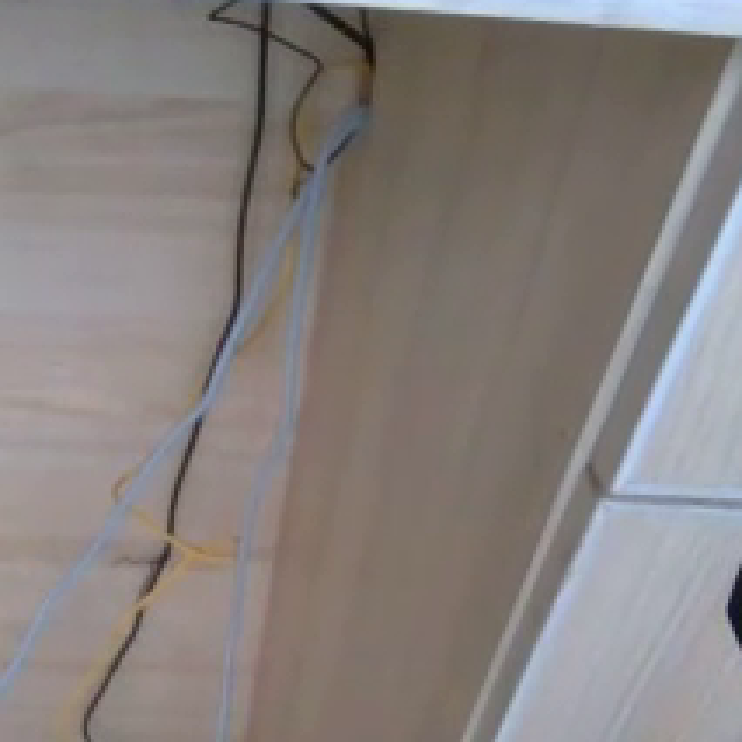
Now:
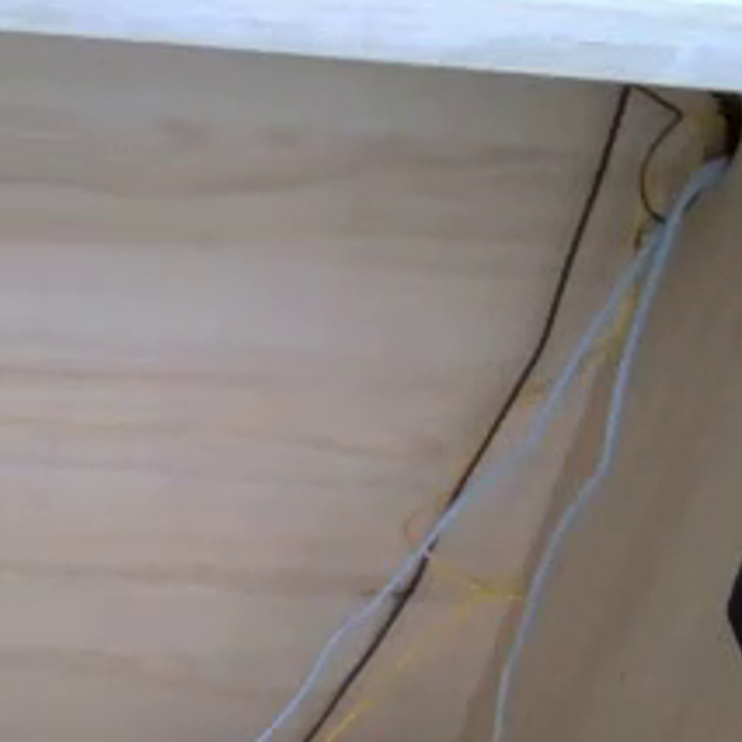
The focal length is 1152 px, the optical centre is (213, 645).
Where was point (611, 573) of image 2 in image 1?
[307, 534]
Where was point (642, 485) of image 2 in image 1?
[321, 443]
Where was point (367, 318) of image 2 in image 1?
[58, 278]
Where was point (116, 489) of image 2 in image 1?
out of view
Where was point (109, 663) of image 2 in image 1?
out of view
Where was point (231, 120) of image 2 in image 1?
out of view
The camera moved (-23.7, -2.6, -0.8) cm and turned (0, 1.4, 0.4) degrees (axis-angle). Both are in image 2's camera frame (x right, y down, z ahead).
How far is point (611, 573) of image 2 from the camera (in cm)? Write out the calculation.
Same point in image 1: (307, 534)
Lens distortion: small
Corrected for the turn = (307, 534) rotated by (0, -1.4, -0.4) degrees = (278, 534)
Shift in x = 278 - 611 = -333 px
Pixels from centre = 278 - 213 = 65 px
Depth = (focal length · move right - pixels from centre · move ahead) / shift = (1152 · (-23.7) - 65 · (-0.8)) / (-333) = (-27302.4 - (-52)) / (-333) = -27250.4 / (-333) = 81.8 cm
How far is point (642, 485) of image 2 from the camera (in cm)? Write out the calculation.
Same point in image 1: (321, 443)
Lens distortion: small
Corrected for the turn = (321, 443) rotated by (0, -1.4, -0.4) degrees = (291, 443)
Shift in x = 291 - 642 = -351 px
Pixels from centre = 291 - 213 = 78 px
Depth = (focal length · move right - pixels from centre · move ahead) / shift = (1152 · (-23.7) - 78 · (-0.8)) / (-351) = (-27302.4 - (-62.4)) / (-351) = -27240 / (-351) = 77.6 cm
